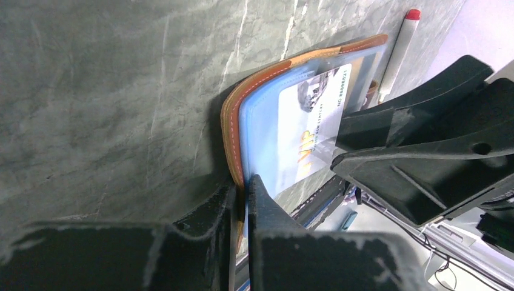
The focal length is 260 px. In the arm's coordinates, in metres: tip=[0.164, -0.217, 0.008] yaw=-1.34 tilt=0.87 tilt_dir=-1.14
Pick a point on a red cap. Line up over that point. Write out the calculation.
Red cap: pixel (413, 14)
Where the gripper would land: (237, 172)
Error right in the picture ≈ 0.230 m
Error up in the picture ≈ 0.043 m
Picture right, in the arm's axes = (cos(yaw), sin(yaw)) = (cos(-1.34), sin(-1.34)) = (0.229, -0.973)
Picture up, in the arm's axes = (-sin(yaw), cos(yaw)) = (0.973, 0.229)
Move = error right * picture right + error up * picture up = 0.230 * (0.229, -0.973) + 0.043 * (0.973, 0.229) = (0.095, -0.214) m
New position = tip + move = (0.164, -0.217) + (0.095, -0.214) = (0.259, -0.431) m
Distance to move = sqrt(0.095^2 + (-0.214)^2) = 0.234 m
Lined up before the move (within 0.02 m)? 0.234 >= 0.02, so no
